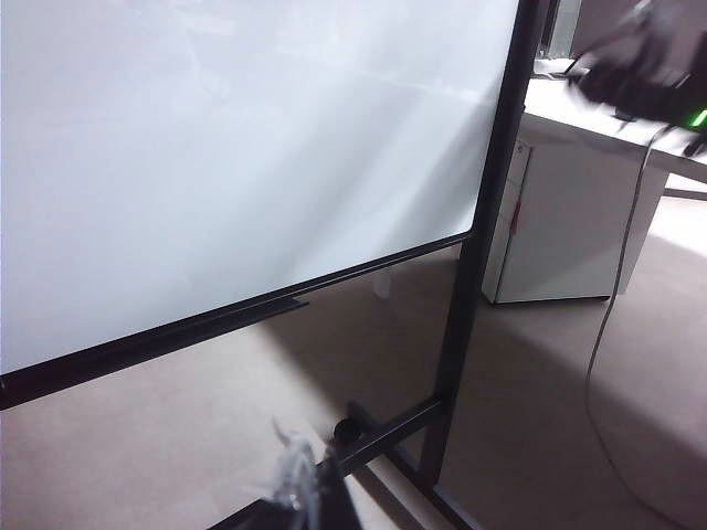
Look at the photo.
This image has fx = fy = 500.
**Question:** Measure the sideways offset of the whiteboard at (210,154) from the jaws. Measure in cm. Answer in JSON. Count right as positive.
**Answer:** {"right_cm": -12.7}

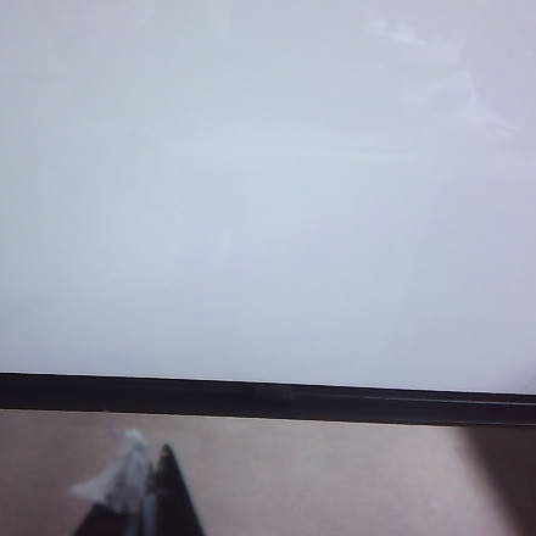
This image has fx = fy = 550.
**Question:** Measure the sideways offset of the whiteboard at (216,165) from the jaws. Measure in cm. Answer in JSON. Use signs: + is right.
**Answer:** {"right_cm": 1.5}

